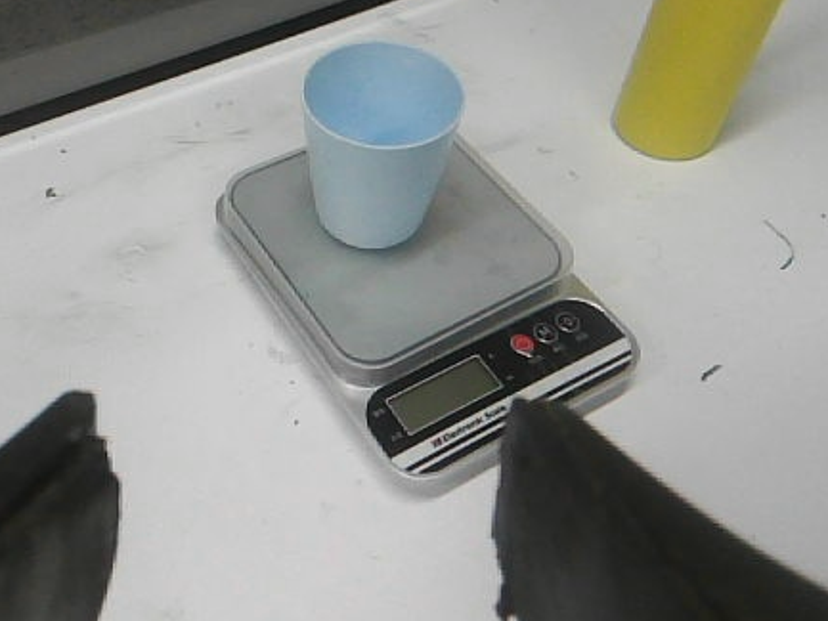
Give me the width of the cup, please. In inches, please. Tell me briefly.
Around 2.5 inches across.
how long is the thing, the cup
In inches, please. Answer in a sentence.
It's 3.9 inches long.
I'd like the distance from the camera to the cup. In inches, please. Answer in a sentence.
I'd estimate 18.2 inches.
